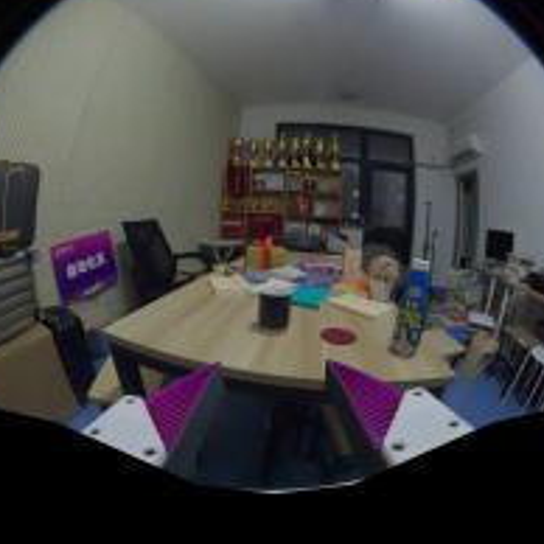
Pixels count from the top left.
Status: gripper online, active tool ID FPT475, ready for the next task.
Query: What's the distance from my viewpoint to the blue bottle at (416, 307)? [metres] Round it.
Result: 0.4
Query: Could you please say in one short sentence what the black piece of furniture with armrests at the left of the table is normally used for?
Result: It is normally used for sitting on.
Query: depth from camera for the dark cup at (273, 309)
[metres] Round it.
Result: 0.6
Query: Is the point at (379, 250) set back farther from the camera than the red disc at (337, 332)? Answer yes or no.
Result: yes
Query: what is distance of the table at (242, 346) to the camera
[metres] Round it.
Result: 0.5
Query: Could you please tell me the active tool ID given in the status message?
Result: The tool ID is FPT475.
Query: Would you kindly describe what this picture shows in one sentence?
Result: A two-jawed gripper faces a wooden table holding a dark cup, a blue bottle, a round disc and scattered papers, in a room with shelves of trophies at the back.
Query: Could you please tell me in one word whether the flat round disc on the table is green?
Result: Red.
